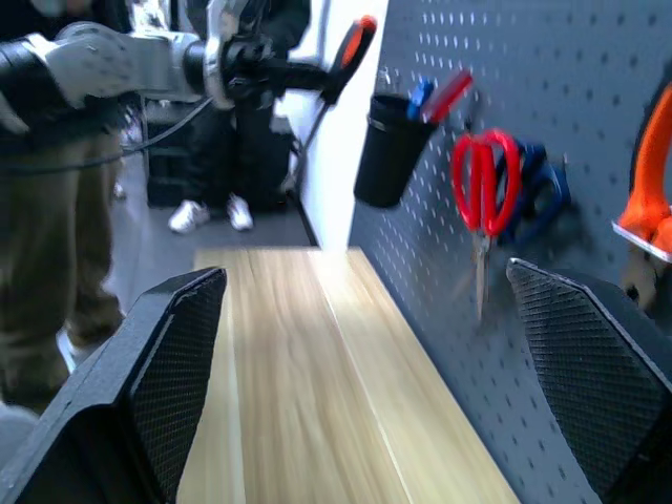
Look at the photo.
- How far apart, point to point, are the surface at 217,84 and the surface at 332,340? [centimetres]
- About 32.4 cm, straight-line.
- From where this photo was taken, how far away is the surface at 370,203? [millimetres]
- 484 mm or so.
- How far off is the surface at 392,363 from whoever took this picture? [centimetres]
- The camera is 50.4 cm from the surface at 392,363.
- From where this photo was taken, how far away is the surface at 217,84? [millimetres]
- 375 mm.
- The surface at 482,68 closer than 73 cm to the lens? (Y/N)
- Y
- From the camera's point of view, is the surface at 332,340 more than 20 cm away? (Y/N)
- Y
